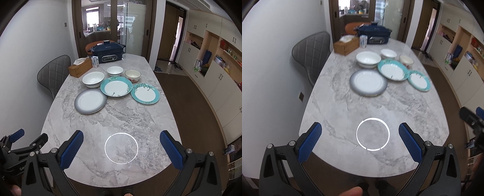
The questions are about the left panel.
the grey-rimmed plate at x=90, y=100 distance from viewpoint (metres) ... 0.54
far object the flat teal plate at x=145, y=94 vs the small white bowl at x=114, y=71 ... small white bowl
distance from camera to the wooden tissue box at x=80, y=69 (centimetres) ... 69
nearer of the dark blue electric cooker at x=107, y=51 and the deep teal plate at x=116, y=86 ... deep teal plate
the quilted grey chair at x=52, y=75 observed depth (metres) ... 0.78
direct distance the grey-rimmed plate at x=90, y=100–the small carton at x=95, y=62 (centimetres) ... 42
